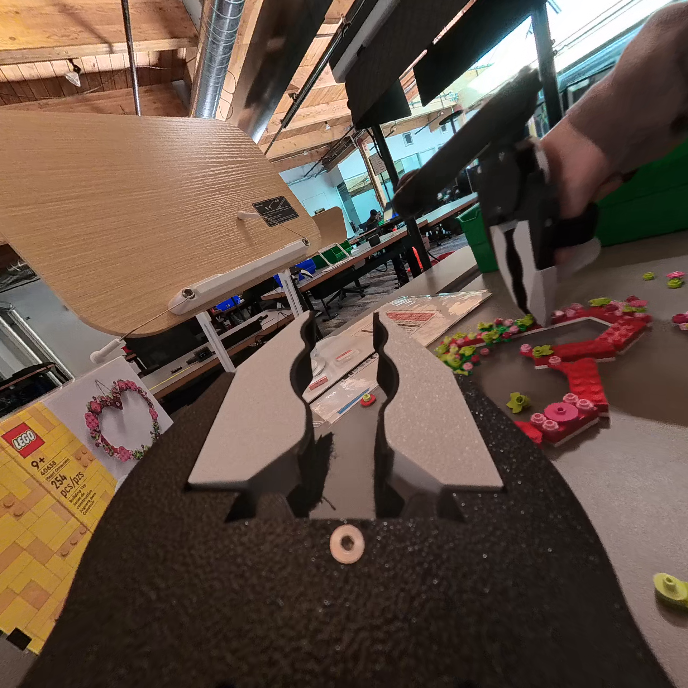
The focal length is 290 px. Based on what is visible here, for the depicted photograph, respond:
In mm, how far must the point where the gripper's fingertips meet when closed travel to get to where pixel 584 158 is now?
223

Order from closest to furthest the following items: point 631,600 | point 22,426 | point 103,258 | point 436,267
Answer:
1. point 631,600
2. point 22,426
3. point 103,258
4. point 436,267

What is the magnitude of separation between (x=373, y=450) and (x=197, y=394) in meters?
1.518

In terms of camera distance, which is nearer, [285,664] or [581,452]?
[285,664]

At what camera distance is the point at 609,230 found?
0.363 metres

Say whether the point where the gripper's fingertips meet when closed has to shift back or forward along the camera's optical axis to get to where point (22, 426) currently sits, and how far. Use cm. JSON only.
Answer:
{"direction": "forward", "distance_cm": 5.1}

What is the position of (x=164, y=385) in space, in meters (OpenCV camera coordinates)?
(-0.860, 0.198, 1.384)

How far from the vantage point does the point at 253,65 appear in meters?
2.975

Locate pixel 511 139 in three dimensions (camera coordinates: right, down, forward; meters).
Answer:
(0.123, -0.150, 0.211)

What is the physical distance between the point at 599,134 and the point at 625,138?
0.053 feet

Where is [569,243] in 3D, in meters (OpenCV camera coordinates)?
(0.173, -0.077, 0.221)

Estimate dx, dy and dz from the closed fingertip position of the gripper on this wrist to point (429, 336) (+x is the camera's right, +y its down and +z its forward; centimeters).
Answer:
(10.6, 0.6, 20.8)

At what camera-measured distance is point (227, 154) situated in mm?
412

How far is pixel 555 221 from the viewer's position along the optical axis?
20.8 cm

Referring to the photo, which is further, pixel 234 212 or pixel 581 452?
pixel 234 212

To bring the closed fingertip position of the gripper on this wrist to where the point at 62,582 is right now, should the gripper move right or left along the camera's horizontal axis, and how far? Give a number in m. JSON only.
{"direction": "left", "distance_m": 0.179}

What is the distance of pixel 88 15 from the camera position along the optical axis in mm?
2303

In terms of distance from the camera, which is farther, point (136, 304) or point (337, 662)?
point (136, 304)

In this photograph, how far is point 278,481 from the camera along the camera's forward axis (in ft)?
0.222

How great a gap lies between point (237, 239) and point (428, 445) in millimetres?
367

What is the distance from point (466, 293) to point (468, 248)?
34.0 centimetres

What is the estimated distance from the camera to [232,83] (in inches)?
125.34

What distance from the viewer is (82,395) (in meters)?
0.266

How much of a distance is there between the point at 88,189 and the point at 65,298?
12.1 cm

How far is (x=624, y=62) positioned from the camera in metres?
0.189

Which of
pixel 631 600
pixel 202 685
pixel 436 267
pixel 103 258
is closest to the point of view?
pixel 202 685

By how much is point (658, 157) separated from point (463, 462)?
293mm
